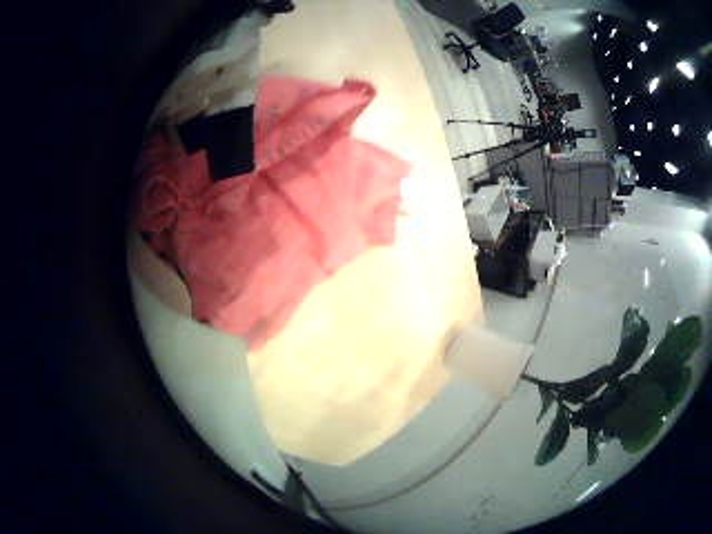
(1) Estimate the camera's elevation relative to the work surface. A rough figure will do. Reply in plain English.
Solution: The camera is 25 cm above the work surface.
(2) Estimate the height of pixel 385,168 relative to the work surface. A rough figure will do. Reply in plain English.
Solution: Pixel 385,168 is 3 cm above the work surface.
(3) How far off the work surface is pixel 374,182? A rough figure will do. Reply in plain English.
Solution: Pixel 374,182 is 3 cm above the work surface.
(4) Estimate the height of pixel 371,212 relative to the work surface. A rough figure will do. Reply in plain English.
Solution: Pixel 371,212 is 2 cm above the work surface.
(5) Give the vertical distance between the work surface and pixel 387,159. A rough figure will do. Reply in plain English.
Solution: Measured up from the work surface, pixel 387,159 is at 3 cm.
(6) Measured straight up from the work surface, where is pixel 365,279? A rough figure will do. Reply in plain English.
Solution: Measured up from the work surface, pixel 365,279 is at 0 cm.
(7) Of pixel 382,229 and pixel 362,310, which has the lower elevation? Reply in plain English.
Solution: Of pixel 382,229 and pixel 362,310, pixel 362,310 is lower.
